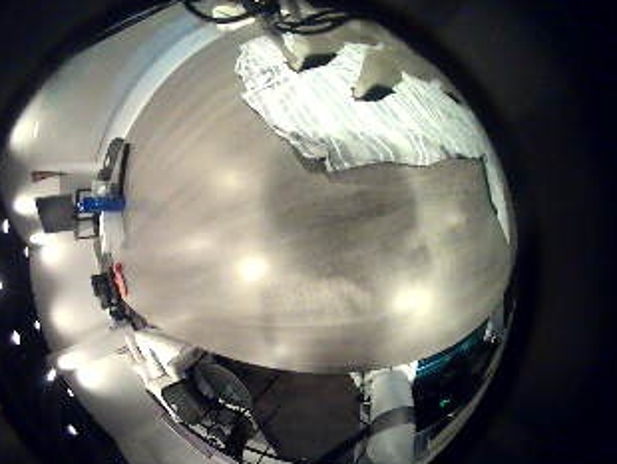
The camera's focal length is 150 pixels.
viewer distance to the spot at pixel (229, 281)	22.6 cm
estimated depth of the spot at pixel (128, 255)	32.3 cm
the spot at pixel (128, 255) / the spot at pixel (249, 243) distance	67.9 cm
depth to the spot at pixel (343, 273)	19.8 cm
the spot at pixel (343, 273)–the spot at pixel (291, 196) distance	12.5 cm
